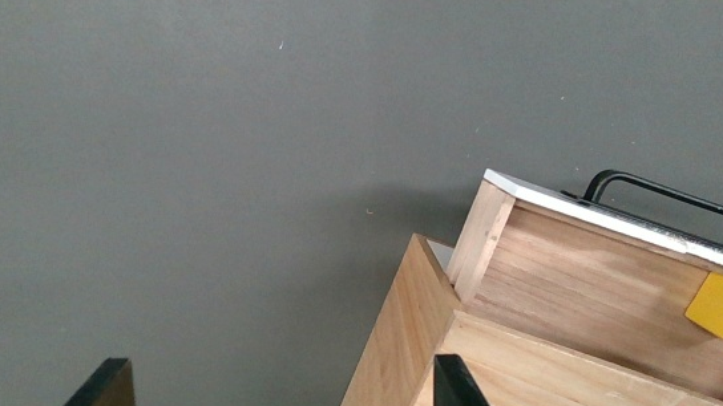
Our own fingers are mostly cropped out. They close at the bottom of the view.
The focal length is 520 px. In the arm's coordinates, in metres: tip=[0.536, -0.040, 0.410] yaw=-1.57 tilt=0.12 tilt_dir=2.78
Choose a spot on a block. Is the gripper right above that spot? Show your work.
Block: pixel (715, 305)
Going straight down, the gripper lands at: (324, 177)
Gap right in the picture ~ 0.335 m
Gap up in the picture ~ -0.091 m
Picture right, in the arm's axes = (cos(yaw), sin(yaw)) = (cos(-1.57), sin(-1.57)) = (0.001, -1.000)
Picture up, in the arm's axes = (-sin(yaw), cos(yaw)) = (1.000, 0.001)
Move = gap right * picture right + gap up * picture up = 0.335 * (0.001, -1.000) + (-0.091) * (1.000, 0.001) = (-0.091, -0.335) m
New position = tip + move = (0.536, -0.040) + (-0.091, -0.335) = (0.445, -0.375) m
Length of the move = sqrt((-0.091)**2 + (-0.335)**2) = 0.347 m
Lined up (within 0.02 m)? 0.347 >= 0.02, so no
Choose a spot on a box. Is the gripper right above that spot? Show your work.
Box: pixel (402, 374)
Going straight down, the gripper lands at: (324, 177)
Gap right in the picture ~ 0.070 m
Gap up in the picture ~ -0.153 m
Picture right, in the arm's axes = (cos(yaw), sin(yaw)) = (cos(-1.57), sin(-1.57)) = (0.001, -1.000)
Picture up, in the arm's axes = (-sin(yaw), cos(yaw)) = (1.000, 0.001)
Move = gap right * picture right + gap up * picture up = 0.070 * (0.001, -1.000) + (-0.153) * (1.000, 0.001) = (-0.153, -0.070) m
New position = tip + move = (0.536, -0.040) + (-0.153, -0.070) = (0.383, -0.110) m
Length of the move = sqrt((-0.153)**2 + (-0.070)**2) = 0.168 m
Lined up (within 0.02 m)? 0.168 >= 0.02, so no
